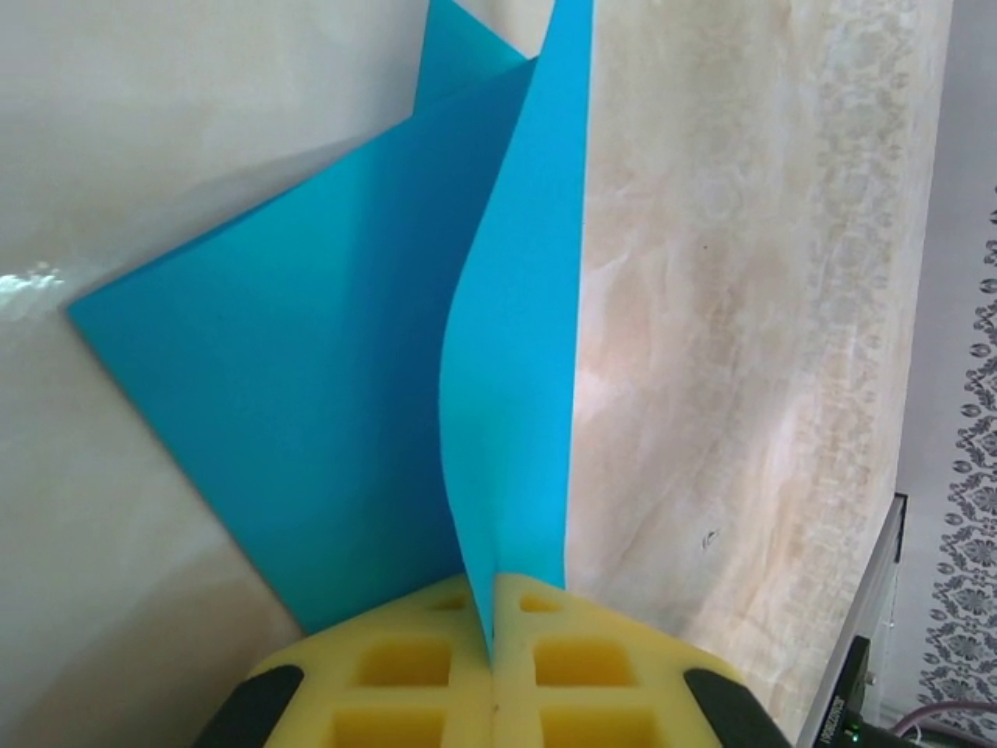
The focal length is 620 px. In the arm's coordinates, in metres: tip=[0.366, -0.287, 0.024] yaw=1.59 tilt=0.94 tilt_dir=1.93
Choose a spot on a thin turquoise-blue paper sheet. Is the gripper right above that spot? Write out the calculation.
Thin turquoise-blue paper sheet: pixel (348, 359)
Spot straight below the gripper: (465, 591)
Gap right in the image ≈ -0.023 m
Gap up in the image ≈ 0.040 m
Image right, in the arm's axes = (cos(yaw), sin(yaw)) = (cos(1.59), sin(1.59)) = (-0.019, 1.000)
Image up, in the arm's axes = (-sin(yaw), cos(yaw)) = (-1.000, -0.019)
Move = gap right × image right + gap up × image up = -0.023 × (-0.019, 1.000) + 0.040 × (-1.000, -0.019) = (-0.040, -0.024) m
Target = tip + move = (0.366, -0.287) + (-0.040, -0.024) = (0.326, -0.311) m
Length of the move = √((-0.040)² + (-0.024)²) = 0.047 m
Lined up (within 0.02 m)? 0.047 ≥ 0.02, so no
